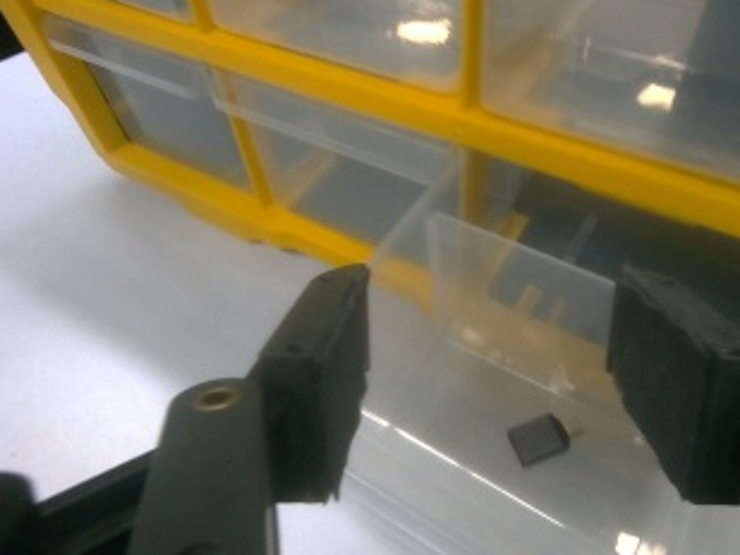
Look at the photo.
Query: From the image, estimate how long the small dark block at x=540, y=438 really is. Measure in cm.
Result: 1.9 cm
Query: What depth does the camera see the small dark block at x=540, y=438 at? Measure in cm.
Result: 19.0 cm
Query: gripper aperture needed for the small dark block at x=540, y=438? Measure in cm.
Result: 1.3 cm
